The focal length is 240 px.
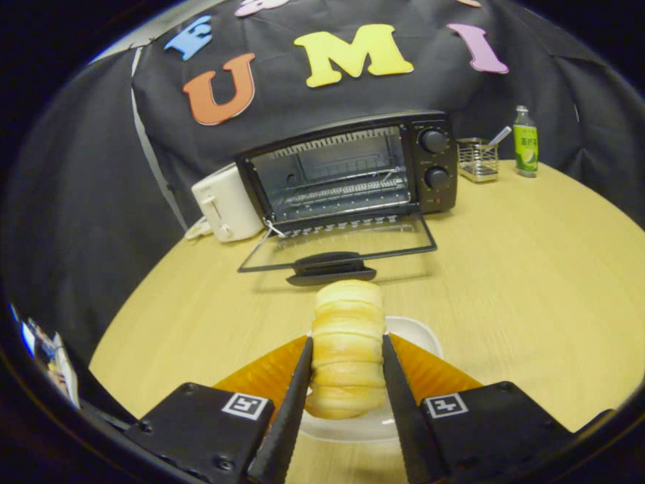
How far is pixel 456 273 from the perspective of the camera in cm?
24.0

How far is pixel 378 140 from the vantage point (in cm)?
47.7

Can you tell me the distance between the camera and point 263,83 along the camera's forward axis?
60.0 cm

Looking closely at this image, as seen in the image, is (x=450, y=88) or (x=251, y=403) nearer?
(x=251, y=403)

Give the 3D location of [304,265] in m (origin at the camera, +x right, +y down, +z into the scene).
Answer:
(-0.021, 0.031, 0.268)

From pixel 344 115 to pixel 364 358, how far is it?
28.34 inches

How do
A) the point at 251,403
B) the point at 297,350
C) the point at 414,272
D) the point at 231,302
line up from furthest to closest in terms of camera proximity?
the point at 231,302 → the point at 414,272 → the point at 297,350 → the point at 251,403

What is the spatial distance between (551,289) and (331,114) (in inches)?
28.34

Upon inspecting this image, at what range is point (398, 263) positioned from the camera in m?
0.288

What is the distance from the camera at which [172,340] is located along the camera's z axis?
0.265 m

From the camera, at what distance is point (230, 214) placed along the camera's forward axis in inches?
17.02

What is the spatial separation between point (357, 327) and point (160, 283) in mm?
495

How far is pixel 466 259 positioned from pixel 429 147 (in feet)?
0.580

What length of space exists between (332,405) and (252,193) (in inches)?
13.75

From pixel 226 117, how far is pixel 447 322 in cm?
88.5

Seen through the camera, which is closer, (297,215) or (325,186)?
(297,215)

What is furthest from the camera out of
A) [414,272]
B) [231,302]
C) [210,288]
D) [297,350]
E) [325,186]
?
[325,186]

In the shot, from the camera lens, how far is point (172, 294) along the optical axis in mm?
377

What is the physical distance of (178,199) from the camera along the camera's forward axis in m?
0.882

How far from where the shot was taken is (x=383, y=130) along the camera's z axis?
0.280 metres

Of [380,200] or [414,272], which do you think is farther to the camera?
[380,200]

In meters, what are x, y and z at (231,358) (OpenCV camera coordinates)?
(-0.105, 0.144, 0.220)

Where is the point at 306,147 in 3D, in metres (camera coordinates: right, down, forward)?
(-0.025, -0.151, 0.309)
